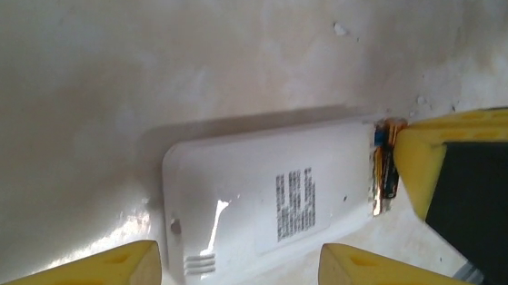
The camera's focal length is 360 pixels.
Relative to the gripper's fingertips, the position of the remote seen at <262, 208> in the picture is higher.
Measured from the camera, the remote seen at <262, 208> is 5 in away.
